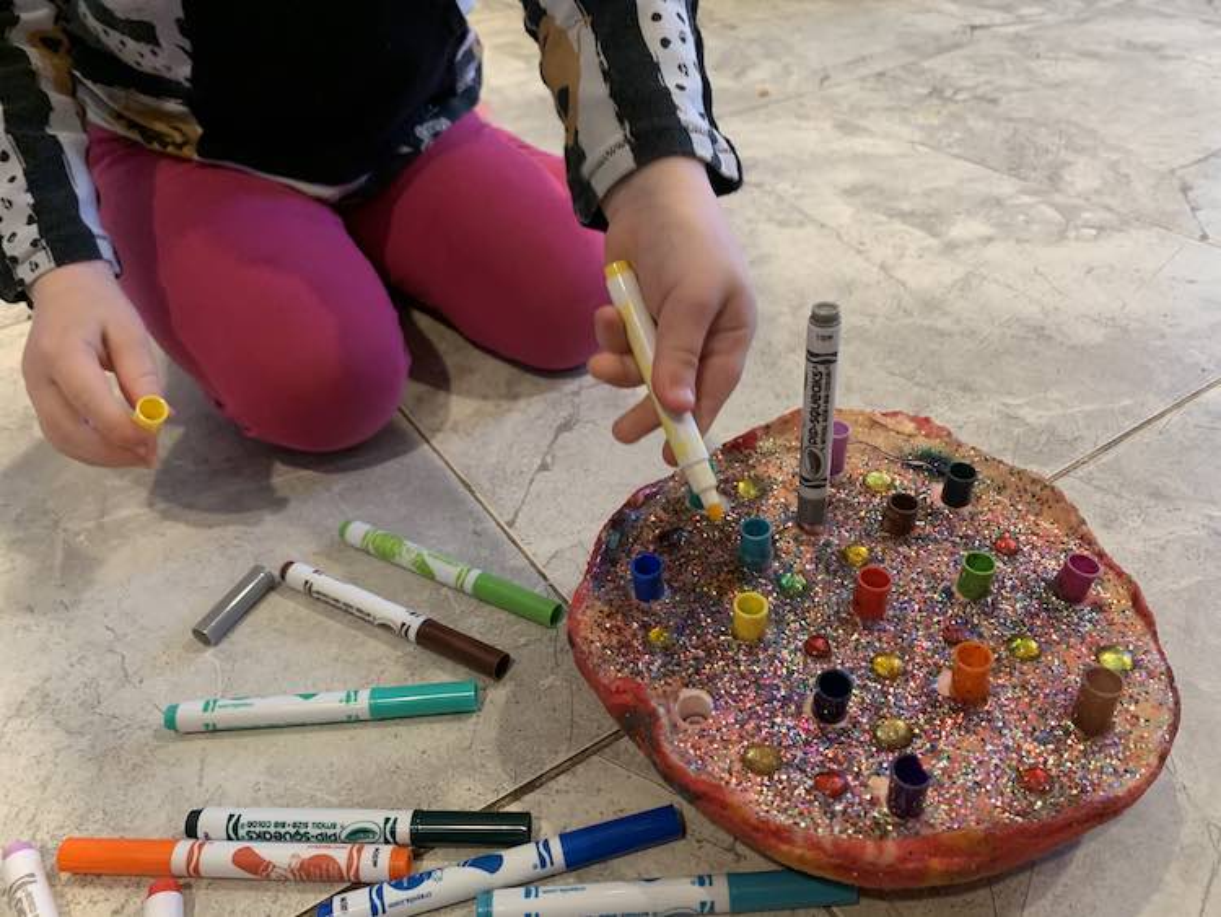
Question: What size is the teal marker near (321, 707) along its longest edge in cm?
Answer: 12.1 cm

Question: What's the depth of the glittery dough disc in this frame in cm?
Answer: 57.0 cm

Question: Grasp planning: width of the silver marker near (818, 414) in cm?
Answer: 1.2 cm

Question: will need to grip the orange marker near (235, 860), how wide is it
I need it in cm.
Answer: 1.3 cm

Question: Pick the nearer of the brown marker near (398, 619) and the orange marker near (235, 860).
Answer: the orange marker

Question: Estimate the glittery dough disc's real width, not how big it looks in the image. I need it in cm.
Answer: 21.6 cm

Question: the teal marker near (321, 707) how wide
I need it in cm.
Answer: 1.1 cm

Question: Ignore everything else; how wide is the brown marker near (398, 619) in cm?
Answer: 1.0 cm

